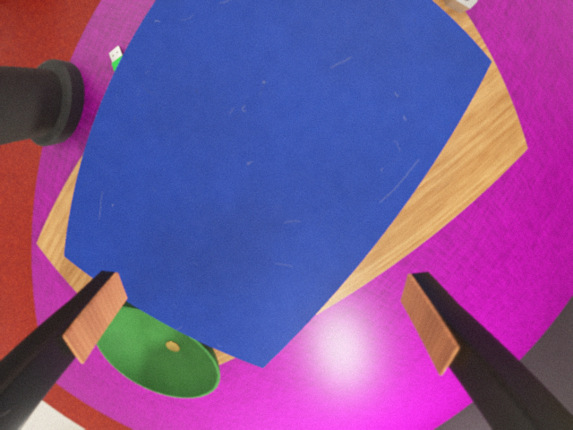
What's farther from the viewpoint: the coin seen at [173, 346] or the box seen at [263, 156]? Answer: the coin
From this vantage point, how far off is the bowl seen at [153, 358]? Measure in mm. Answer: 278 millimeters
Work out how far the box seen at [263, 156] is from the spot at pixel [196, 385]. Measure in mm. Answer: 299 millimeters
